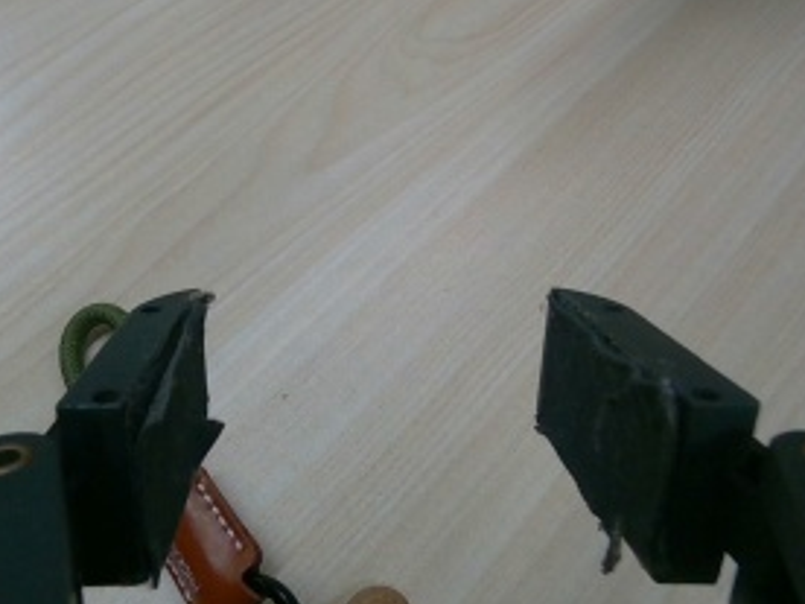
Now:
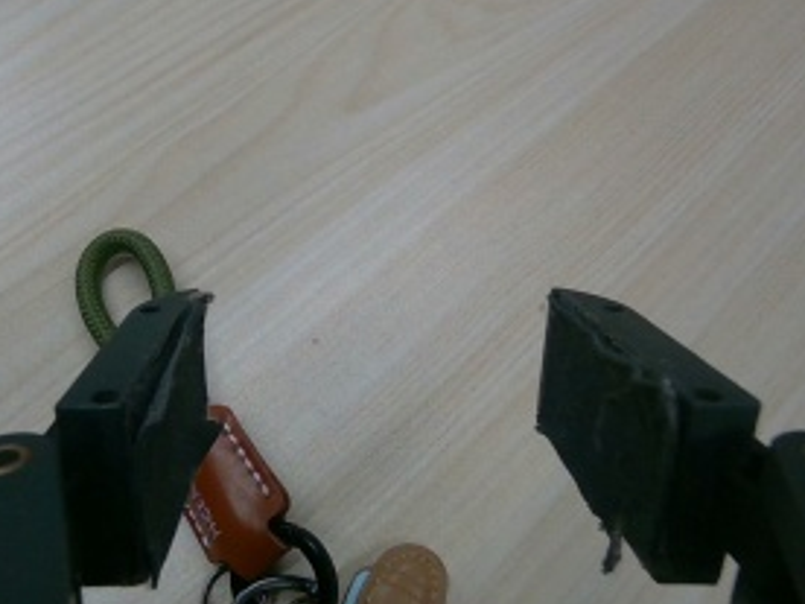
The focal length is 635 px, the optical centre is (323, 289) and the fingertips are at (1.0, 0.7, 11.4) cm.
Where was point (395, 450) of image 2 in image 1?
[362, 497]
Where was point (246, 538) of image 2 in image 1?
[223, 591]
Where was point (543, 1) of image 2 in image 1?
[490, 49]
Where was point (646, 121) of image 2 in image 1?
[590, 160]
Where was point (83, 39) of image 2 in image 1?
[59, 118]
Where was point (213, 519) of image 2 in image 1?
[193, 575]
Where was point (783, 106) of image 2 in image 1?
[720, 136]
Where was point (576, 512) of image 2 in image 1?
[536, 543]
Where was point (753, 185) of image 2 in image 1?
[695, 215]
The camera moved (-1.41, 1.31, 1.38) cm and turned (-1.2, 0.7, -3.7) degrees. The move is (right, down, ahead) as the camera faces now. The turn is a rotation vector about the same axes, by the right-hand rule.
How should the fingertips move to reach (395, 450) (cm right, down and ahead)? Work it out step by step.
Match in image 1: (362, 497)
Lens distortion: small
Without the rotation = (362, 497) rotated by (1.2, -0.7, 3.7) degrees = (341, 484)
Shift in x = 341 - 395 = -54 px
Pixels from centre = 341 - 323 = 18 px
Depth = (focal length * move right - pixels from centre * move ahead) / shift = (635 * (-1.41) - 18 * 1.38) / (-54) = (-895.35 - 24.84) / (-54) = -920.19 / (-54) = 17.0 cm
Right of the camera = (x - centre x) * depth / focal length = (395 - 323) * 17.0 / 635 = 1.9 cm
Down from the camera = (y - centre y) * depth / focal length = (450 - 289) * 17.0 / 635 = 4.3 cm
From the fingertips = (right, down, depth) - fingertips = (1.9, 4.3, 17.0) - (1.0, 0.7, 11.4) = (0.9, 3.6, 5.6) cm
Would closing now pinch that exact spot? no
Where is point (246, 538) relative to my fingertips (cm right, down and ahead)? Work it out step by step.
Match in image 1: (223, 591)
Lens distortion: small
Without the rotation = (223, 591) rotated by (1.2, -0.7, 3.7) degrees = (197, 568)
Shift in x = 197 - 246 = -49 px
Pixels from centre = 197 - 323 = -126 px
Depth = (focal length * move right - pixels from centre * move ahead) / shift = (635 * (-1.41) - (-126) * 1.38) / (-49) = (-895.35 - (-173.88)) / (-49) = -721.47 / (-49) = 14.7 cm
Right of the camera = (x - centre x) * depth / focal length = (246 - 323) * 14.7 / 635 = -1.8 cm
Down from the camera = (y - centre y) * depth / focal length = (538 - 289) * 14.7 / 635 = 5.8 cm
From the fingertips = (right, down, depth) - fingertips = (-1.8, 5.8, 14.7) - (1.0, 0.7, 11.4) = (-2.8, 5.1, 3.3) cm
Would closing now pinch that exact spot? no
